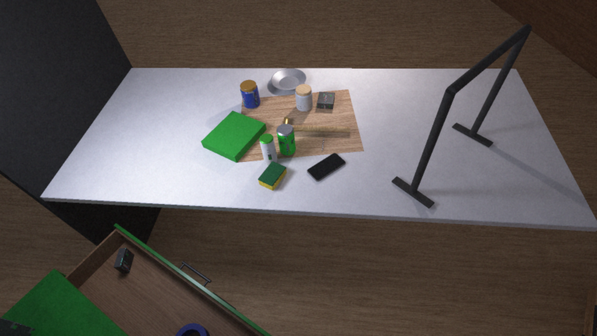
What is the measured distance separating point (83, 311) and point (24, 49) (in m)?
0.95

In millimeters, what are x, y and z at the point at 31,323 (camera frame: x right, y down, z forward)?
(-878, 512, 1044)

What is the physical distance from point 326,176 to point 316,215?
0.16 m

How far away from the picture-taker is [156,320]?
3.769 feet

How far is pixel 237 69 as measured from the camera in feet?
5.52

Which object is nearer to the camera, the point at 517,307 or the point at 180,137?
the point at 180,137

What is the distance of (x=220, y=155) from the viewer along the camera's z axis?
130.9cm

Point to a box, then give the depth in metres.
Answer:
(234, 136), 1.319 metres

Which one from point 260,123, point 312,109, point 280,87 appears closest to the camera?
point 260,123

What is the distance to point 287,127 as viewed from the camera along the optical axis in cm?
121.0

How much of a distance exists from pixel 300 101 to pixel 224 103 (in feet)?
1.27

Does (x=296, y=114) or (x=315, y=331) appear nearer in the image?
(x=296, y=114)

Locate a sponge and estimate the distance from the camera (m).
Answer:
[272,175], 1.181 m

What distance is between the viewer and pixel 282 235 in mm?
1932

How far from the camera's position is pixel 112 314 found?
117.2cm

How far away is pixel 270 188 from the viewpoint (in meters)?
1.17

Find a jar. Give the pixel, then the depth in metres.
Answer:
(304, 97), 1.371 metres

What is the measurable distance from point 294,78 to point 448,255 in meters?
1.29

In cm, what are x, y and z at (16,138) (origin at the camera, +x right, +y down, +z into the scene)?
(-101.3, -10.6, 113.8)

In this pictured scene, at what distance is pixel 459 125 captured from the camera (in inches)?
51.42
